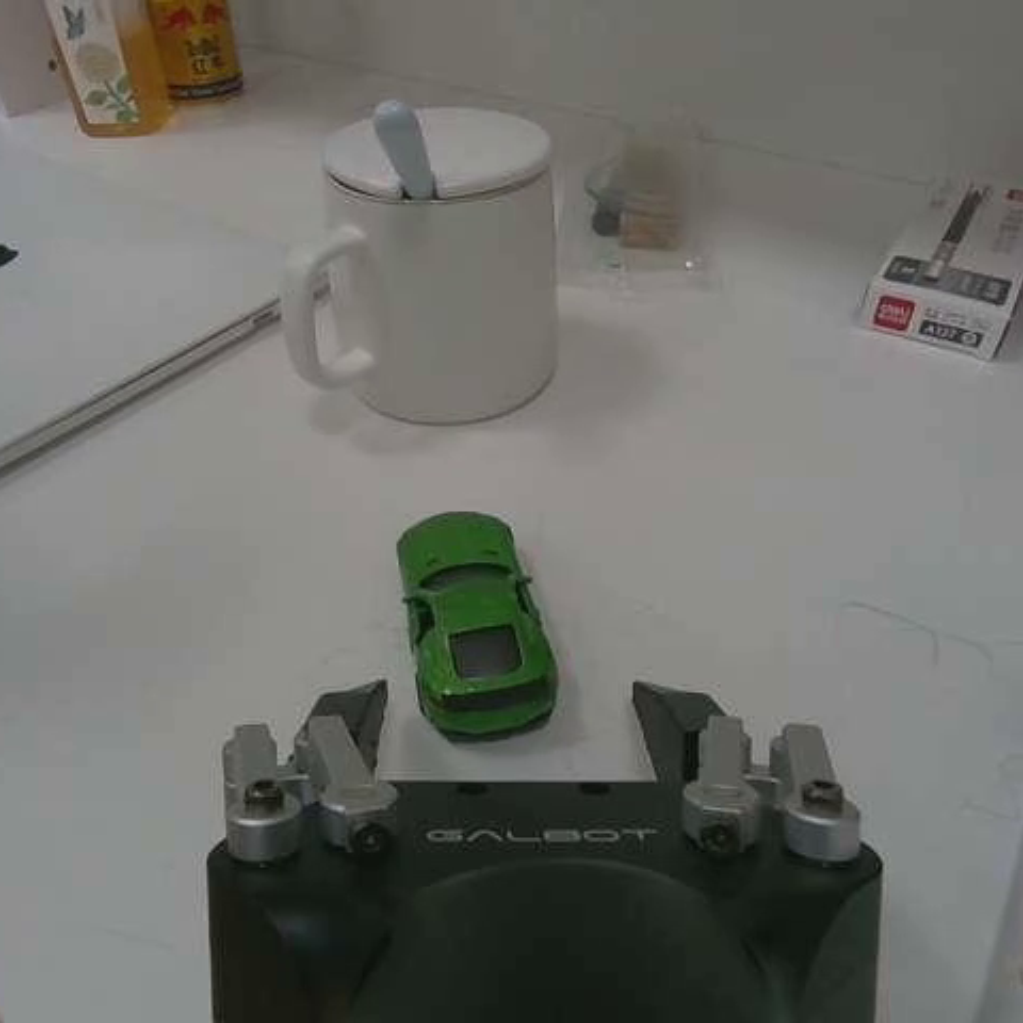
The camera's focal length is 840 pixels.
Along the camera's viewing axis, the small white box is 37 centimetres out.
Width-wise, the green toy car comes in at 4 centimetres.
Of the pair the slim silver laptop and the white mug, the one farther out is the slim silver laptop.
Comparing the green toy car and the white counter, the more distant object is the white counter.
